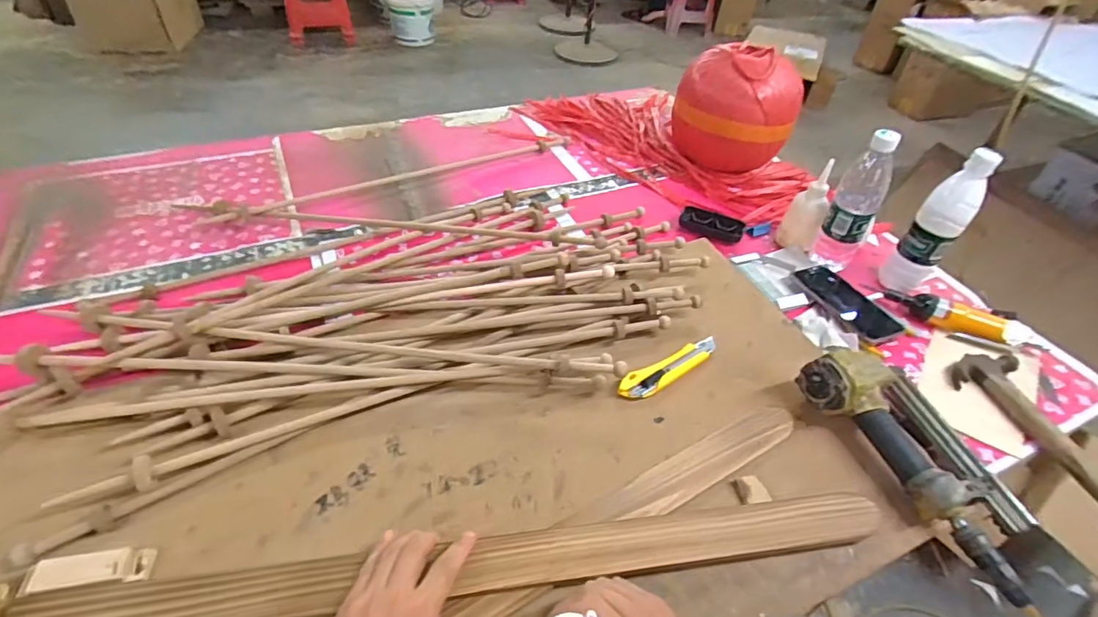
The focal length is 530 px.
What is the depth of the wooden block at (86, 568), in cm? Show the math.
Opposite edges: (24, 578), (154, 560)
Physical size across the view ≈ 11.5 cm
Apparent size = √((154 - 24)² + (578 - 560)²) = 131 px
Distance from the camera = focal length × physical size / apparent size = 530 × 11.5 / 131 = 46.5 cm
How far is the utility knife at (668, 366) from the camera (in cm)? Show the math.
Opposite edges: (618, 395), (715, 347)
Physical size across the view ≈ 14.0 cm
Apparent size = √((715 - 618)² + (395 - 347)²) = 108 px
Distance from the camera = focal length × physical size / apparent size = 530 × 14.0 / 108 = 68.7 cm
